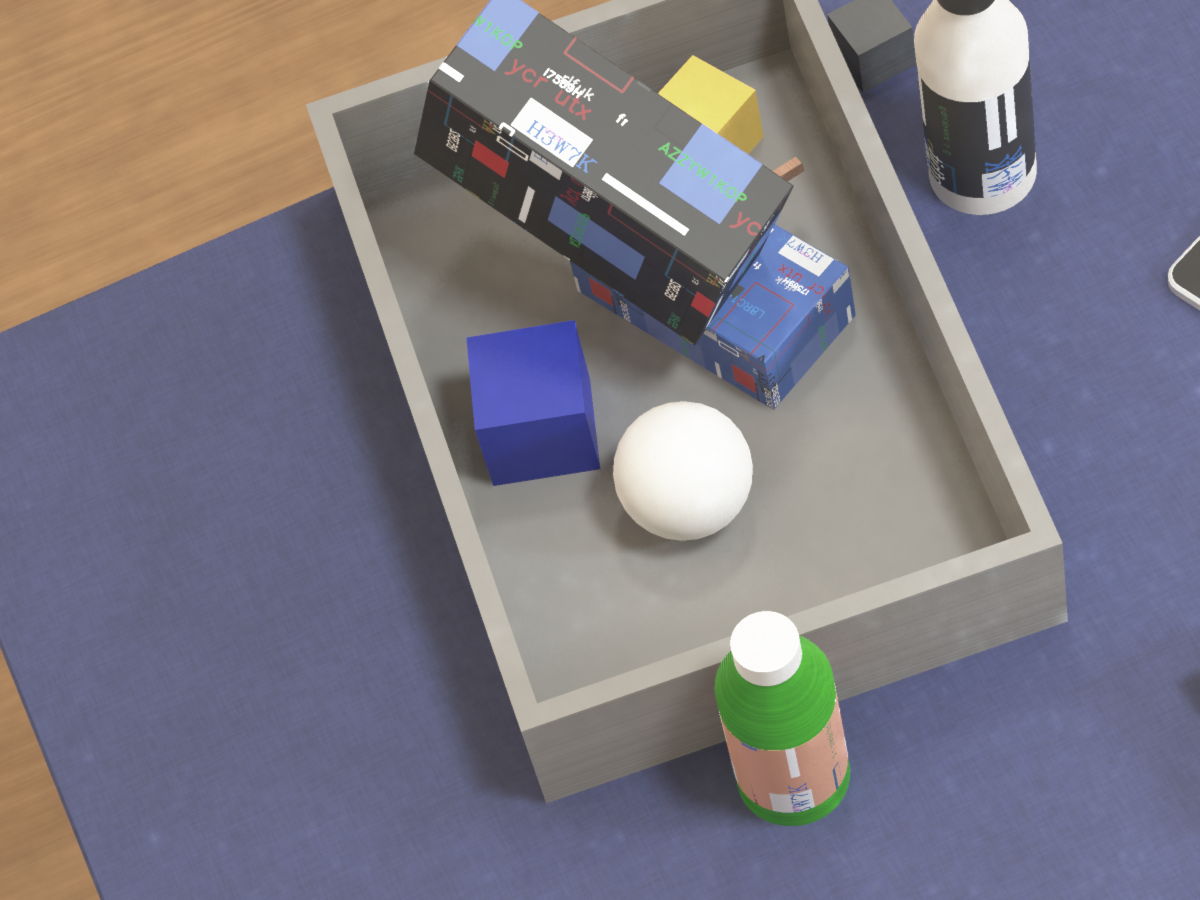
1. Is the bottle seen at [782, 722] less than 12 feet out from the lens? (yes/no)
Yes.
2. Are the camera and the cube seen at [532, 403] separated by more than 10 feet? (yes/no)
No.
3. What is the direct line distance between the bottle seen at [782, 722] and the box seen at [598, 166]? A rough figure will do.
1 foot.
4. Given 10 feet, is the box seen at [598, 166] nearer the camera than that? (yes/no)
Yes.
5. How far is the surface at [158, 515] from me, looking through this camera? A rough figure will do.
6 feet.
